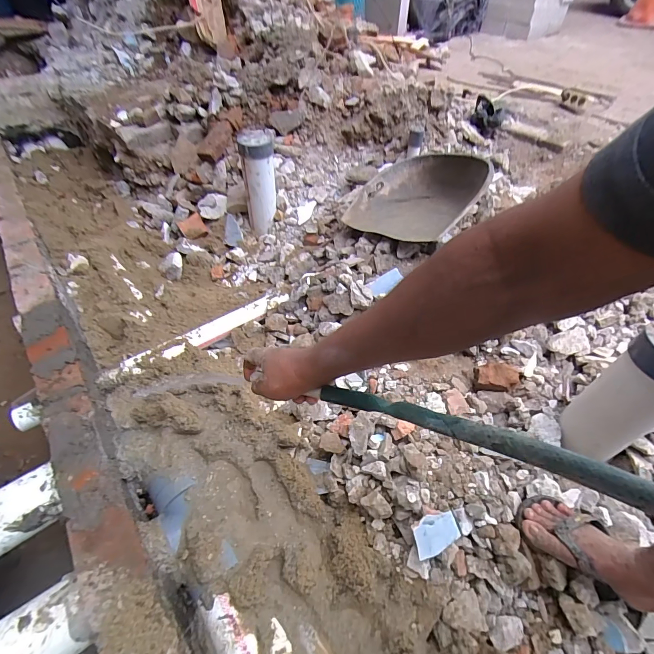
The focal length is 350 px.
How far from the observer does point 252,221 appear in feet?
4.587

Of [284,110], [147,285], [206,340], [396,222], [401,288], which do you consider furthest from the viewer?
[284,110]

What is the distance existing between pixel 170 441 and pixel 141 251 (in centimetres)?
96.2

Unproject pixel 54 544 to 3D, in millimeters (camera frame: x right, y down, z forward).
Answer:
(-764, 608, 986)

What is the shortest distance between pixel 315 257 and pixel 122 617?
1004 millimetres

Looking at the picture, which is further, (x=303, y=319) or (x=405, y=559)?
(x=303, y=319)

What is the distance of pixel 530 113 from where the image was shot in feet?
5.451

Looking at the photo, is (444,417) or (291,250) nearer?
(444,417)

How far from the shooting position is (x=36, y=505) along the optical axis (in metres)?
0.672

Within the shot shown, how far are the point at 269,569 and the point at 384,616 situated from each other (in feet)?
0.679

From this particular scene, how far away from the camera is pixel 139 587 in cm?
54.7

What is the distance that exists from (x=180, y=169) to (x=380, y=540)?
5.447ft

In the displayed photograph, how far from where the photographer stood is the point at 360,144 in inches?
59.73

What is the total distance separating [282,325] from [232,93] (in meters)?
1.209

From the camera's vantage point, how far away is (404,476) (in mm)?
661

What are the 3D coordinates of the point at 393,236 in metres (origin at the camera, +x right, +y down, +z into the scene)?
(0.199, -0.270, 1.051)

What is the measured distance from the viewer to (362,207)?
1.193m

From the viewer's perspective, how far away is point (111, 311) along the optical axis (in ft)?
3.848

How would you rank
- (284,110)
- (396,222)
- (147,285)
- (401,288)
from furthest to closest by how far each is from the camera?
(284,110) → (147,285) → (396,222) → (401,288)

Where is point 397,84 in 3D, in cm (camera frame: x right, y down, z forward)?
(29.4, -100.7, 146.4)

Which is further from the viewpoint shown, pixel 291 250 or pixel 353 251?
pixel 291 250

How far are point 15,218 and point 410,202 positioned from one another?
1487 mm

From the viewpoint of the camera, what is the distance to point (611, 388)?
0.633 meters
